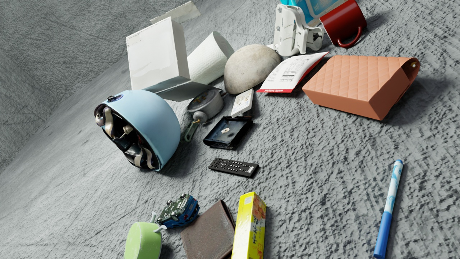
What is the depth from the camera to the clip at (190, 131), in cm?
90.6
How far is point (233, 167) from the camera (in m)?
0.67
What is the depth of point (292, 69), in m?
0.76
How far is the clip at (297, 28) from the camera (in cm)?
83.7
